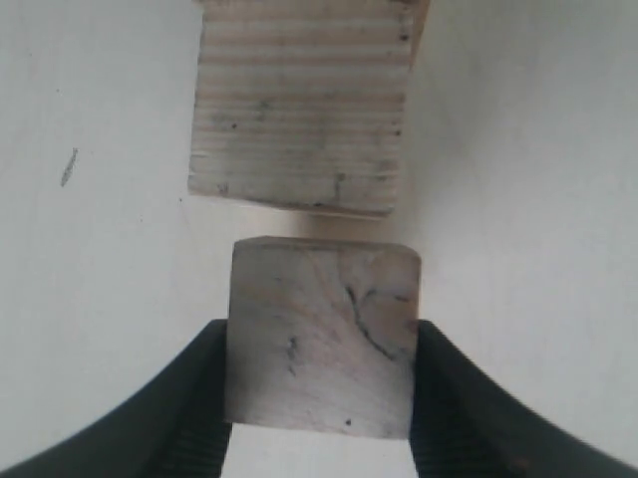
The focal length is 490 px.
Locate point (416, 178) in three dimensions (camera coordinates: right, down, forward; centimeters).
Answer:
(3.2, -1.3, 15.9)

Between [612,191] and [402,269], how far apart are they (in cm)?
9.6

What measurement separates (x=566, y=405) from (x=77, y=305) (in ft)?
0.53

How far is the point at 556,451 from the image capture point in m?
0.07

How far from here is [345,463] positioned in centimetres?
6.3

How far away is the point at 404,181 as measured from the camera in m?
0.16

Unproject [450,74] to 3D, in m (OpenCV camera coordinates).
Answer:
(0.043, -0.047, 0.160)

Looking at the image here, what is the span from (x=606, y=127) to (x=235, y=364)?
133 mm

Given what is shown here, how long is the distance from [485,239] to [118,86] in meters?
0.14

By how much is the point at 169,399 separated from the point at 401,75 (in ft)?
0.26

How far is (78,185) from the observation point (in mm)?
172

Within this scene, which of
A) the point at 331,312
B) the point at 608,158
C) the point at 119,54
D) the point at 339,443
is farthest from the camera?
the point at 119,54

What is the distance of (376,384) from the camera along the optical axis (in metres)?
0.09

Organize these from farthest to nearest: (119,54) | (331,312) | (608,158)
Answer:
1. (119,54)
2. (608,158)
3. (331,312)

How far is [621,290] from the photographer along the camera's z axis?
0.15 m

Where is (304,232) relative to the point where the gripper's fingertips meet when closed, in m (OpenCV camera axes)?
(-0.004, -0.027, 0.043)

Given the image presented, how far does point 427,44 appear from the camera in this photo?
0.530 ft

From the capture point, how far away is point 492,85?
6.23 inches

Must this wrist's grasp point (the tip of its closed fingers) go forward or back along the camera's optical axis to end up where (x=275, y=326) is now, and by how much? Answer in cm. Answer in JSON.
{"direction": "back", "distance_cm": 2.3}

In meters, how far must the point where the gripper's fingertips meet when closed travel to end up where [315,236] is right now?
0.05

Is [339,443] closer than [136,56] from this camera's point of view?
Yes

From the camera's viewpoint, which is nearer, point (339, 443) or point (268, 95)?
point (339, 443)

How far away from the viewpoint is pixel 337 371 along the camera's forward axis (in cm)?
9.5

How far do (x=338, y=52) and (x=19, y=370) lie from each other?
0.501ft

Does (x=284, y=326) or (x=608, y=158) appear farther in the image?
(x=608, y=158)

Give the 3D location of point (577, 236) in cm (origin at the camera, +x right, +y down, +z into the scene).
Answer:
(8.0, 0.5, 15.3)

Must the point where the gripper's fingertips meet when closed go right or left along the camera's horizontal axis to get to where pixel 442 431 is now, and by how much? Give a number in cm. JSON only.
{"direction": "right", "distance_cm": 2.2}
